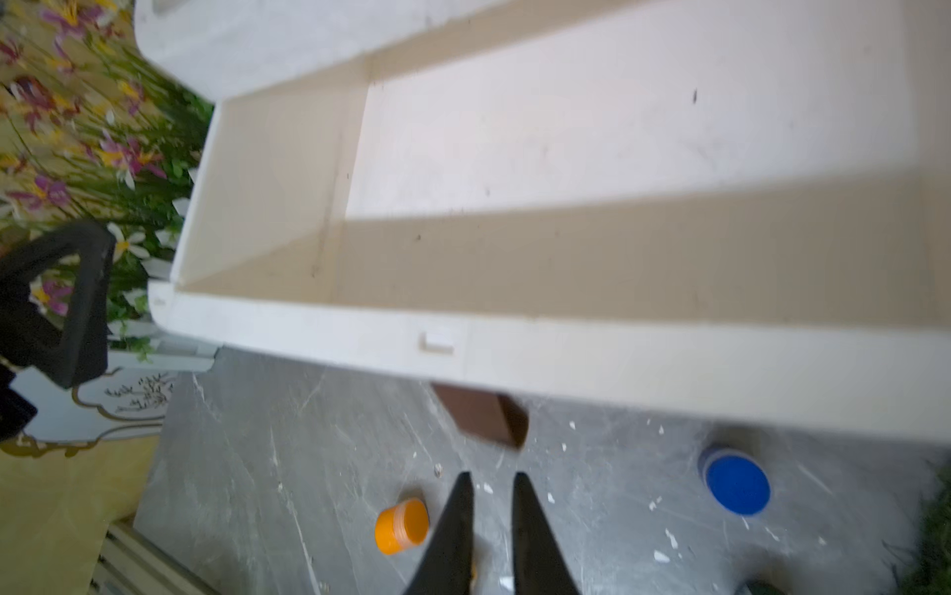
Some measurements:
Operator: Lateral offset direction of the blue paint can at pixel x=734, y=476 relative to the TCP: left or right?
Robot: right
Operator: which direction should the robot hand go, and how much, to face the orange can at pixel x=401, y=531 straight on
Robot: left 6.9 cm, down 19.5 cm
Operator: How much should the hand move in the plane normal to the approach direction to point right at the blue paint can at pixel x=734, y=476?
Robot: right 15.1 cm, down 9.2 cm
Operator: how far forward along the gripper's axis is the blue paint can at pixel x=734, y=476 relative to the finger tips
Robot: 7.5 cm
